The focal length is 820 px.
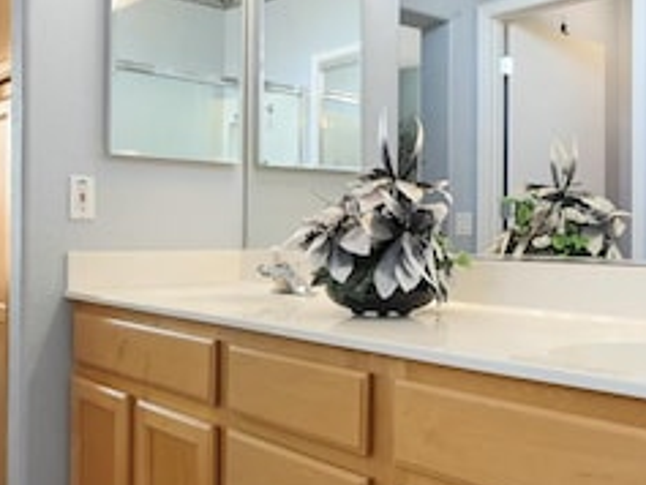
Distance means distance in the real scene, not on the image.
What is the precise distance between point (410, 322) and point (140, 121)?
1158mm

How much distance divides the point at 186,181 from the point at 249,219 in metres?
0.25

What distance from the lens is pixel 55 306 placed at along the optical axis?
2256mm

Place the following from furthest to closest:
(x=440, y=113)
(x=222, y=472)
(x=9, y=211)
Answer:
(x=9, y=211)
(x=440, y=113)
(x=222, y=472)

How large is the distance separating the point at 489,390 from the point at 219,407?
0.72m

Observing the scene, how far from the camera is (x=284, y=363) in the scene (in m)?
1.52

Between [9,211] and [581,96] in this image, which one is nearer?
[581,96]

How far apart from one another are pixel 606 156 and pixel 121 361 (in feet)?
4.04

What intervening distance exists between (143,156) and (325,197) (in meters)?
0.54

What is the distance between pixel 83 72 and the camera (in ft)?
7.46

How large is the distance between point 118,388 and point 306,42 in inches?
45.0

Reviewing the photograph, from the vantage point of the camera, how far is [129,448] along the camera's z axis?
1998 millimetres

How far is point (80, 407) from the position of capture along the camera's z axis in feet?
7.33

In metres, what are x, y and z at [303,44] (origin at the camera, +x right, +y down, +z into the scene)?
(-0.05, -0.60, 2.48)

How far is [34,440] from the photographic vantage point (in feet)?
7.35

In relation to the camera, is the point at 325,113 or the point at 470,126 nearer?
the point at 470,126

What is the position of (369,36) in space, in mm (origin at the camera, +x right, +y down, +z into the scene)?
(133, -569, 2247)

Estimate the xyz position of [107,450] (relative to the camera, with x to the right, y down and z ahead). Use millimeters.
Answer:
(-534, 522, 2097)

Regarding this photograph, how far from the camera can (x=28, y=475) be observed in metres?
2.24

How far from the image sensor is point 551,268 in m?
1.76

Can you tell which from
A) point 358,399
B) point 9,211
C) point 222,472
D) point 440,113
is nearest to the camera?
point 358,399

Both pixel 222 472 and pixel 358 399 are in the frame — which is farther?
pixel 222 472

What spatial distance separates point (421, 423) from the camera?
4.10ft
